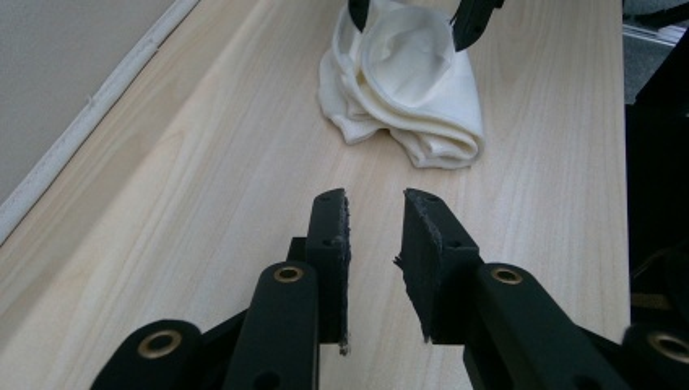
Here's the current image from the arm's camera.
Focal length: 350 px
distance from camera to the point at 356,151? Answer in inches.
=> Somewhere near 7.5 in.
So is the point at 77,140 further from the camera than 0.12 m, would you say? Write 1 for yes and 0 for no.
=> 1
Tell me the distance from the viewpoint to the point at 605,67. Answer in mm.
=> 223 mm, roughly.
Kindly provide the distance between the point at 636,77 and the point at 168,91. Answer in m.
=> Looks like 1.250 m.
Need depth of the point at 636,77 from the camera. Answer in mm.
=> The point at 636,77 sits about 993 mm away.
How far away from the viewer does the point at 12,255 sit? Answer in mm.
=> Around 162 mm.
